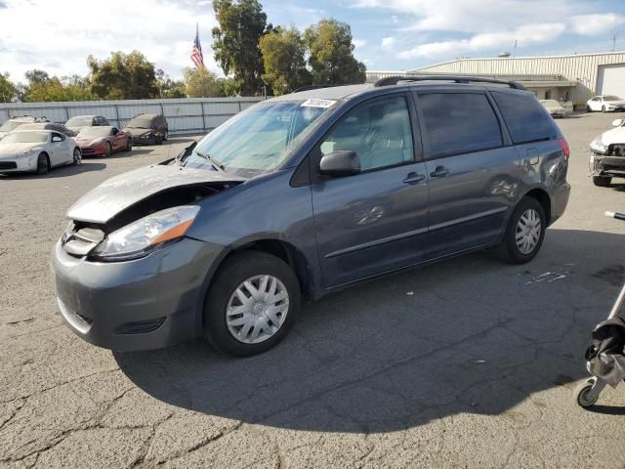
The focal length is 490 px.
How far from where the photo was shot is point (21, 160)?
559 inches

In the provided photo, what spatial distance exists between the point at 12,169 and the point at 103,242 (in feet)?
43.6

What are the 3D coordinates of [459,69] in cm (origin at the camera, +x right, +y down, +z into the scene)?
(1964, -2198, 6606)

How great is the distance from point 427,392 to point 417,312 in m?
1.21

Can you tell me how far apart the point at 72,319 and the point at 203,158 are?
66.0 inches

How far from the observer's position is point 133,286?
2947 mm

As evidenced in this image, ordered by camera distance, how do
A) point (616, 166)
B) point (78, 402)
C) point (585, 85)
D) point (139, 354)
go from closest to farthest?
point (78, 402) → point (139, 354) → point (616, 166) → point (585, 85)

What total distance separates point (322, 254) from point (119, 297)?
4.76 feet

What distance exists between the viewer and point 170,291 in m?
3.04

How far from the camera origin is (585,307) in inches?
164

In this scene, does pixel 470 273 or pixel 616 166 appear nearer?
pixel 470 273

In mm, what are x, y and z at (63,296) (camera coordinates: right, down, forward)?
(-1627, 406, 3236)

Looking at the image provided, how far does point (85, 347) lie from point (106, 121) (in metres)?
27.0

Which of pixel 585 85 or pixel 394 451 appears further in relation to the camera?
pixel 585 85

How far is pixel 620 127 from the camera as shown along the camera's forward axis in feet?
31.5

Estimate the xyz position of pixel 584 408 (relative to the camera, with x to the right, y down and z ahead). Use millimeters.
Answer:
(1542, 988, 2803)

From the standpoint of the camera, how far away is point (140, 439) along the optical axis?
265 centimetres

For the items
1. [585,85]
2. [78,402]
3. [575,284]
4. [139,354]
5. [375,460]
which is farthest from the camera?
[585,85]

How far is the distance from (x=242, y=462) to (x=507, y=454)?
132 cm

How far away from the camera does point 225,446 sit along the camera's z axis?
2.58 meters

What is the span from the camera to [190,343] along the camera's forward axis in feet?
12.2

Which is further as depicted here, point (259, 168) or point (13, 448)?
point (259, 168)

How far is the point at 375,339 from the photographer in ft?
12.2
